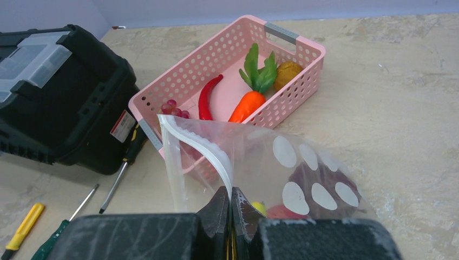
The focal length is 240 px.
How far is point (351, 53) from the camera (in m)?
0.45
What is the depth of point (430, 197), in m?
0.29
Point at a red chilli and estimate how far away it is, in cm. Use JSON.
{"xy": [207, 97], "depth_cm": 46.2}
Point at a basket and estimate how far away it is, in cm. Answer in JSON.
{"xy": [216, 71], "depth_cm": 50.5}
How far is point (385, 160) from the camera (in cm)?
33.1
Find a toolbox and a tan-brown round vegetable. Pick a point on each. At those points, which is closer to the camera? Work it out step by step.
Toolbox: at (59, 92), depth ≈ 33.8 cm
Tan-brown round vegetable: at (288, 73), depth ≈ 40.1 cm
Compare the depths: 33.8 < 40.1
Closer to the camera: toolbox
